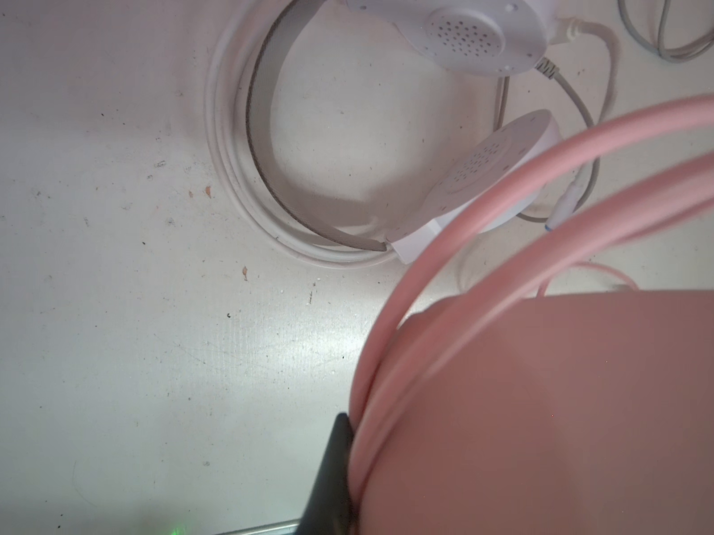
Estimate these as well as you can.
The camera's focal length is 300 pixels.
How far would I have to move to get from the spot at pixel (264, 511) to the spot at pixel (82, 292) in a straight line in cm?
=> Approx. 24.1 cm.
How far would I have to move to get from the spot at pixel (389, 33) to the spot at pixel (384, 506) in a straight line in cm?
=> Approx. 27.4 cm.
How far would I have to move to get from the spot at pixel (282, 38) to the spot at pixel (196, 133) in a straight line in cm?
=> Approx. 9.0 cm.
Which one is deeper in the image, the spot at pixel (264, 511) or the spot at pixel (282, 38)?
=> The spot at pixel (264, 511).
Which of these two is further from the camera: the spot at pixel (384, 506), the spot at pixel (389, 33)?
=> The spot at pixel (389, 33).
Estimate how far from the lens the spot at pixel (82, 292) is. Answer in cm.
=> Approx. 21.9 cm.
